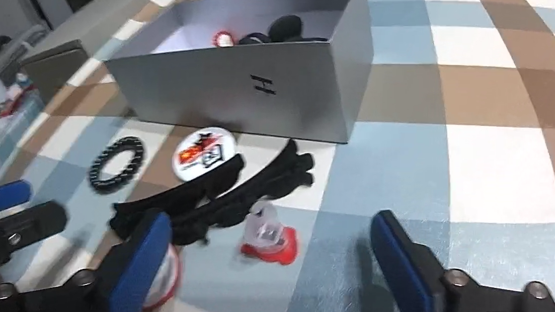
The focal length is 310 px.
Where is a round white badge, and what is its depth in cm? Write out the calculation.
Location: (206, 149)
Opposite edges: (172, 168), (231, 134)
Size in pixels = √((231 − 172)² + (168 − 134)²) = 68 px
Physical size ≈ 4.4 cm
Distance from the camera = focal length × physical size / size in pixels = 310 × 4.4 / 68 = 20.1 cm
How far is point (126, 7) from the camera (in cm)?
50.1
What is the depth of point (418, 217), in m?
0.127
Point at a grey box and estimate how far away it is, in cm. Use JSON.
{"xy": [301, 90], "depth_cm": 15.6}
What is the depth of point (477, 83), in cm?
17.4
